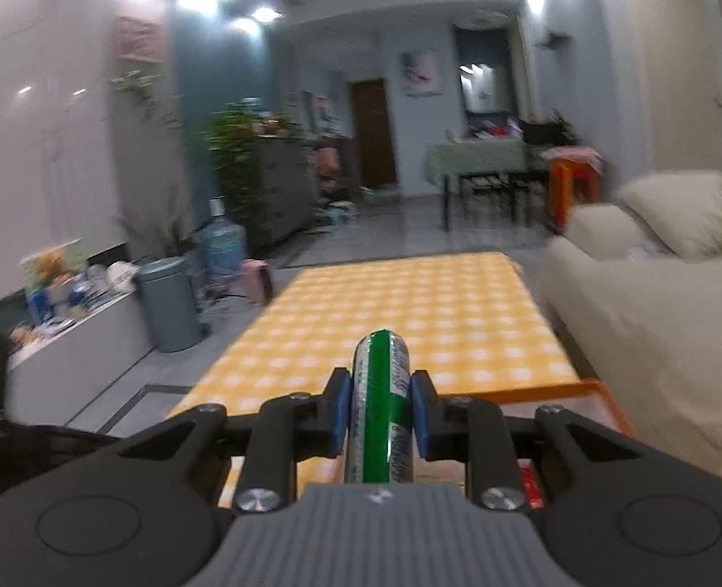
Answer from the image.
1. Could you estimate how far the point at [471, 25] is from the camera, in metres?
4.07
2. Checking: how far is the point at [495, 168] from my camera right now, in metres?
3.12
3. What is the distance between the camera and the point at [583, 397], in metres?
0.31
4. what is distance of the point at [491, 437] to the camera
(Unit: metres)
0.08
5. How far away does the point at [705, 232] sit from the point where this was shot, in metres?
0.78
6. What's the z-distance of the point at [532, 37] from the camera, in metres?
3.28
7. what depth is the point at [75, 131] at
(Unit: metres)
1.57
